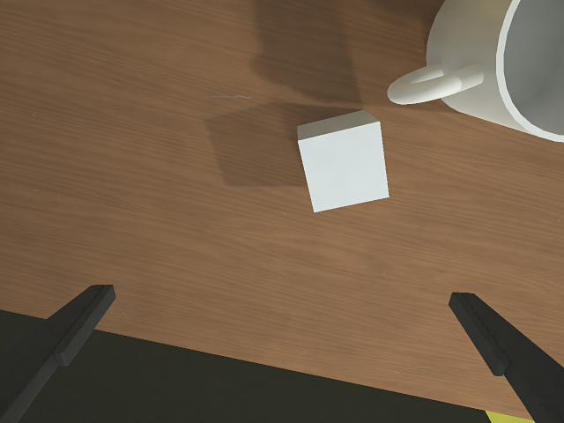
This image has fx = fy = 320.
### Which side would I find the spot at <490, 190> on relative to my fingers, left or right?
Right

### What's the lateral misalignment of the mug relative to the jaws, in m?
0.089 meters to the right

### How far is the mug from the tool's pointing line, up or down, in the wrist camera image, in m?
0.066 meters up

